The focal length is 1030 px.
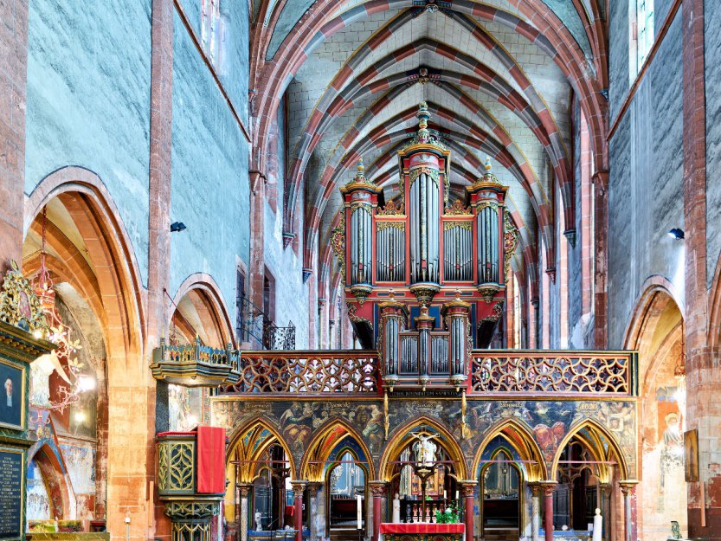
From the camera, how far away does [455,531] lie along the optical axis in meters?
17.5

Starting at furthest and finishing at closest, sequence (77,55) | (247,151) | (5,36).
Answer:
1. (247,151)
2. (77,55)
3. (5,36)

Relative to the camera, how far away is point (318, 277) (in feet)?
140

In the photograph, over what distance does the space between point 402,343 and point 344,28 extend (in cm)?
1340

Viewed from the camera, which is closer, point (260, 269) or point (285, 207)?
point (260, 269)

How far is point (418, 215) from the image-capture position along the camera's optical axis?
74.4 ft

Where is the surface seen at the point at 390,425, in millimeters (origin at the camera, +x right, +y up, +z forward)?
(596, -3040, 20278)

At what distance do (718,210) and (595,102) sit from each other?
32.2ft

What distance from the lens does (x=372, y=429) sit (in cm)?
2033

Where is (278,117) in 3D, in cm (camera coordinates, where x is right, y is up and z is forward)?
(-246, 460, 3118)

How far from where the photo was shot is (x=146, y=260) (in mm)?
16215

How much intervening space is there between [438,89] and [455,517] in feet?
65.7

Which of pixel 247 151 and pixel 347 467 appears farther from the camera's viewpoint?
pixel 347 467

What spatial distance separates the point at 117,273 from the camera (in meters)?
15.3

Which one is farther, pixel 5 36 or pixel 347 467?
pixel 347 467

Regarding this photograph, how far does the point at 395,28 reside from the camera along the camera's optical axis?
30.5 metres

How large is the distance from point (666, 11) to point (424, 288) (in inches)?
282

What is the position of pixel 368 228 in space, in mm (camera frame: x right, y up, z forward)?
(174, 917, 22836)

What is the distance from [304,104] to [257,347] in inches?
368

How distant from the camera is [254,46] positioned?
25.0 metres

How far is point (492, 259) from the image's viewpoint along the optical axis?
72.1 feet

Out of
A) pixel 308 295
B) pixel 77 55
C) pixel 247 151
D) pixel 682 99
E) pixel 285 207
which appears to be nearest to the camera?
pixel 77 55

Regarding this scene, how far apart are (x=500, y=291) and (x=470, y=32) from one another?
11.8m
